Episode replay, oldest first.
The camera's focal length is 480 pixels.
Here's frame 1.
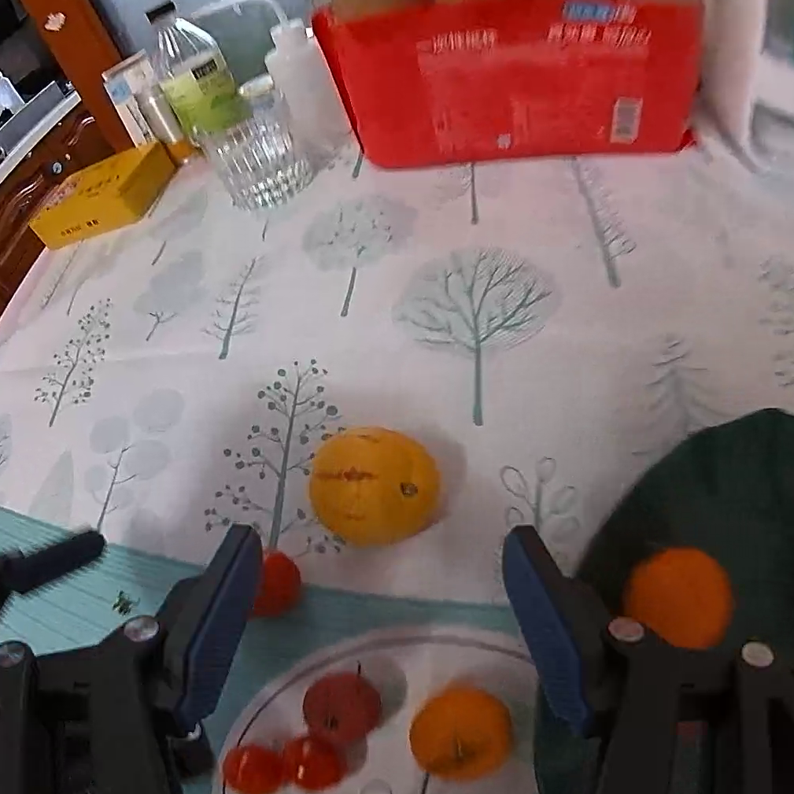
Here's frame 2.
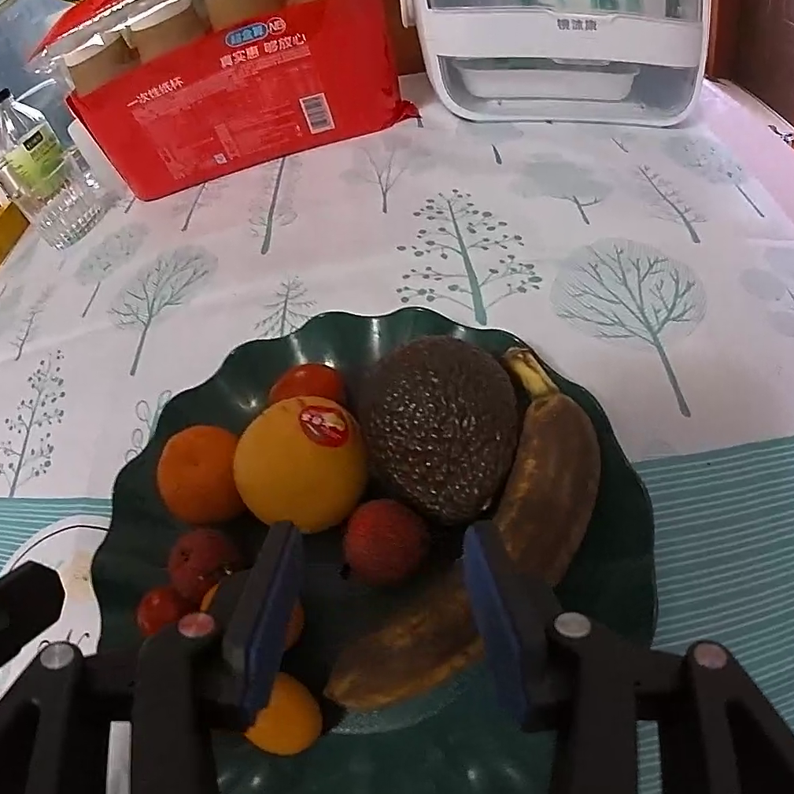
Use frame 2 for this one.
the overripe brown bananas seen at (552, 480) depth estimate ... 16.1 cm
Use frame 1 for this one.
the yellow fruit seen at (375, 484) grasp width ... 5.6 cm
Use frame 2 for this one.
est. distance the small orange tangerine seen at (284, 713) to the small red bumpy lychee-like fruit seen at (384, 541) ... 7.4 cm
